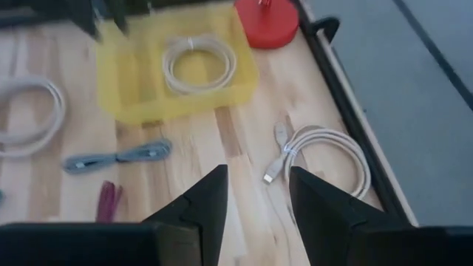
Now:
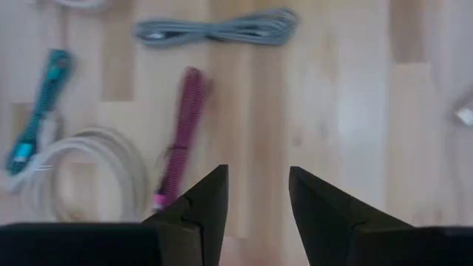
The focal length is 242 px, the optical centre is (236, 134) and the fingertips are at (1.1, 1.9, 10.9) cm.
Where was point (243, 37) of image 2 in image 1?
[140, 157]
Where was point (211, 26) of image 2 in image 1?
[119, 154]
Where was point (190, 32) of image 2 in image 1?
[104, 160]
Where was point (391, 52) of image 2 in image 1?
[225, 152]
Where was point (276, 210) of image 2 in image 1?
out of view
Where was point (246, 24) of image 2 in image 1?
[142, 149]
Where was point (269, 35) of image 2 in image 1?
[156, 154]
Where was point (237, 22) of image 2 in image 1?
[136, 149]
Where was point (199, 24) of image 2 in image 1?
[111, 153]
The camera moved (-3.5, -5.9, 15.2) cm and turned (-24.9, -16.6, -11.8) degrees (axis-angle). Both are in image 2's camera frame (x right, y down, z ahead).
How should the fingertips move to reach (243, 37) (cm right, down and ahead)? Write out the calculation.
Match in image 1: (140, 157)
Lens distortion: small, but the parallax is too slight for a reliable depth
Depth by eye ≈ 24.3 cm
Right of the camera = (x - centre x) × depth / focal length = (243 - 236) × 24.3 / 242 = 0.7 cm
Down from the camera = (y - centre y) × depth / focal length = (37 - 134) × 24.3 / 242 = -9.7 cm
From the fingertips = (right, down, depth) - fingertips = (0.7, -9.7, 24.3) - (1.1, 1.9, 10.9) = (-0.4, -11.6, 13.4) cm
Between the fingers? no
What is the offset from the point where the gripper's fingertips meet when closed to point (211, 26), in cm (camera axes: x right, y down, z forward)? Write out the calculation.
Match in image 1: (119, 154)
Lens distortion: small, but the parallax is too slight for a reliable depth
Depth by eye ≈ 24.6 cm
Right of the camera = (x - centre x) × depth / focal length = (211 - 236) × 24.6 / 242 = -2.5 cm
Down from the camera = (y - centre y) × depth / focal length = (26 - 134) × 24.6 / 242 = -11.0 cm
From the fingertips = (right, down, depth) - fingertips = (-2.5, -11.0, 24.6) - (1.1, 1.9, 10.9) = (-3.6, -12.9, 13.7) cm
Between the fingers? no
